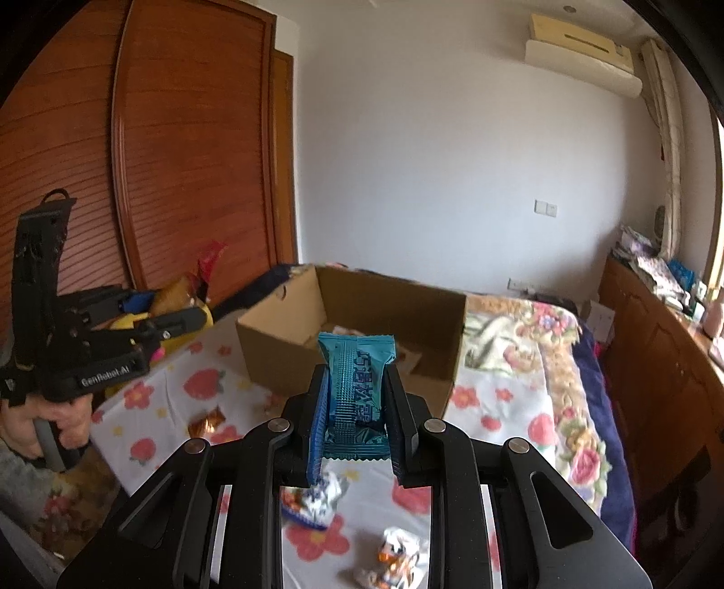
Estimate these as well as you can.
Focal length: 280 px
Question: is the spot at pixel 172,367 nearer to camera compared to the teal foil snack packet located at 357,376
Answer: no

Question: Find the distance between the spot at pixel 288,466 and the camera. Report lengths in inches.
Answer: That's 2.5 in.

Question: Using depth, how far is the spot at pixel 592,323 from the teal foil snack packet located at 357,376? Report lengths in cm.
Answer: That's roughly 197.6 cm.

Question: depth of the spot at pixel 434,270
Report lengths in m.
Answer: 2.020 m or so.

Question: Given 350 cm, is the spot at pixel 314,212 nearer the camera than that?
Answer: yes

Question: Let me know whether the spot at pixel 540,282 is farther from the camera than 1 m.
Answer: yes

